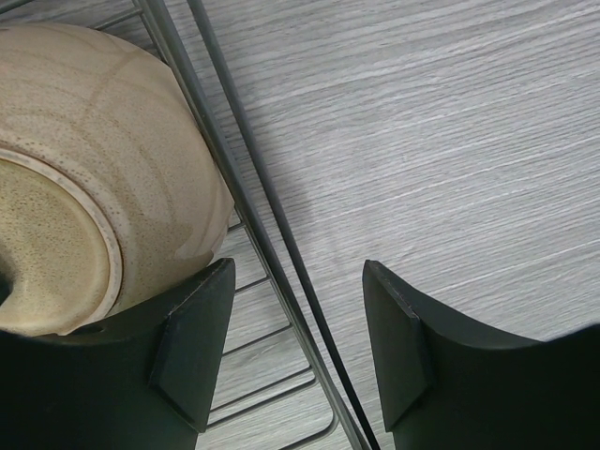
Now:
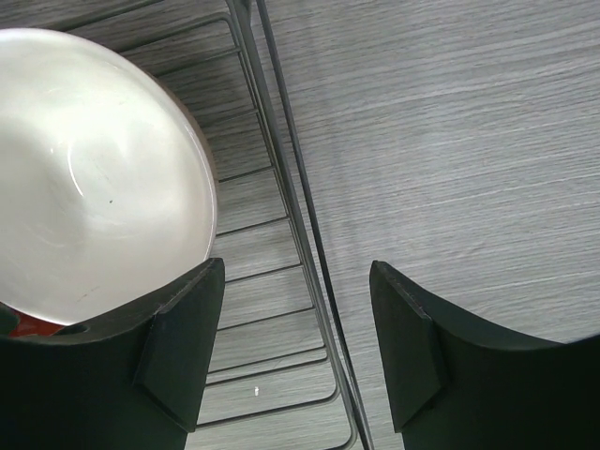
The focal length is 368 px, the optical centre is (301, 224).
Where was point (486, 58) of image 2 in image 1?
[392, 36]
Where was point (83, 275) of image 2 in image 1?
out of view
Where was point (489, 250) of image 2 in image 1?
[421, 254]
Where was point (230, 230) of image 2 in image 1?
hidden
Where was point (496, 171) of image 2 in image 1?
[418, 166]
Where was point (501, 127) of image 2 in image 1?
[417, 116]
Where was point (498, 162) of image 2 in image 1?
[419, 156]
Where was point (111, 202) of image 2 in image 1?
out of view
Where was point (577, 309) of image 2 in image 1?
[516, 303]
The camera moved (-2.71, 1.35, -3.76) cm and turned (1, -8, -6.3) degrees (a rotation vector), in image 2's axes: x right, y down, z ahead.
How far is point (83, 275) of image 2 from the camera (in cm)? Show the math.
Match in image 1: out of view, so can't triangulate
Depth: about 17.2 cm
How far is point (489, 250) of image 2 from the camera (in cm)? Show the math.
Match in image 1: (421, 254)
Lens distortion: small
With the camera's turn undone = (421, 254) rotated by (-1, 8, 6.3) degrees = (476, 279)
Shift in y = 279 - 250 = 29 px
Pixels from centre = 279 - 224 = 55 px
Depth = (focal length * move down - pixels from centre * move ahead) / shift = (368 * 1.35 - 55 * (-3.76)) / 29 = (496.8 - (-206.8)) / 29 = 703.6 / 29 = 24.3 cm
